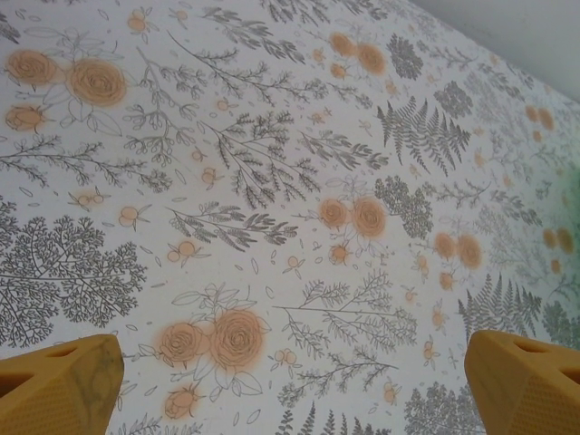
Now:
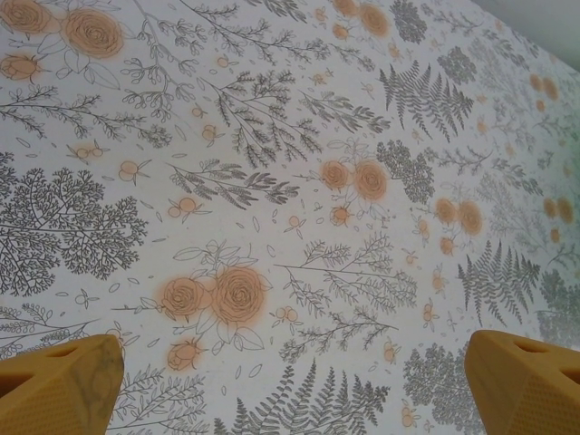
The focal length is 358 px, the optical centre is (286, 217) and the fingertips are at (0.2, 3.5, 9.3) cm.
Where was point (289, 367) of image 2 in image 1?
[288, 412]
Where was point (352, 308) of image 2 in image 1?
[351, 348]
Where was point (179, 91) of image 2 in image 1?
[180, 136]
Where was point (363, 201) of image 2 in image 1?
[362, 239]
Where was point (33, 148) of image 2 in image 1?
[36, 197]
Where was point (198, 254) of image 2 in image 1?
[196, 298]
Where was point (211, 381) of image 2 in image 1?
[208, 429]
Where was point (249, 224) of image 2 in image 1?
[248, 266]
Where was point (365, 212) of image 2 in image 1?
[364, 250]
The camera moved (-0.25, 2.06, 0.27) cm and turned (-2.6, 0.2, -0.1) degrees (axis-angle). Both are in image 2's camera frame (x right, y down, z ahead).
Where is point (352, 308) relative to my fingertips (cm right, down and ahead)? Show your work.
In image 1: (351, 348)
Lens distortion: small
Without the rotation = (351, 348) rotated by (2.6, -0.2, 0.1) degrees = (349, 330)
Shift in y = 330 - 308 = 22 px
Pixels from centre = 330 - 217 = 113 px
Depth = (focal length * move down - pixels from centre * move ahead) / shift = (358 * 2.06 - 113 * 0.27) / 22 = (737.48 - 30.51) / 22 = 706.97 / 22 = 32.1 cm
Right of the camera = (x - centre x) * depth / focal length = (352 - 286) * 32.1 / 358 = 5.9 cm
Down from the camera = (y - centre y) * depth / focal length = (308 - 217) * 32.1 / 358 = 8.2 cm
From the fingertips = (right, down, depth) - fingertips = (5.9, 8.2, 32.1) - (0.2, 3.5, 9.3) = (5.7, 4.7, 22.8) cm
Between the fingers? no
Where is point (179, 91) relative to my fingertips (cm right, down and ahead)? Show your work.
In image 1: (180, 136)
Lens distortion: small
Without the rotation = (180, 136) rotated by (2.6, -0.2, 0.1) degrees = (178, 118)
Shift in y = 118 - 91 = 27 px
Pixels from centre = 118 - 217 = -99 px
Depth = (focal length * move down - pixels from centre * move ahead) / shift = (358 * 2.06 - (-99) * 0.27) / 27 = (737.48 - (-26.73)) / 27 = 764.21 / 27 = 28.3 cm
Right of the camera = (x - centre x) * depth / focal length = (179 - 286) * 28.3 / 358 = -8.5 cm
Down from the camera = (y - centre y) * depth / focal length = (91 - 217) * 28.3 / 358 = -10.0 cm
From the fingertips = (right, down, depth) - fingertips = (-8.5, -10.0, 28.3) - (0.2, 3.5, 9.3) = (-8.7, -13.5, 19.0) cm
Between the fingers? no
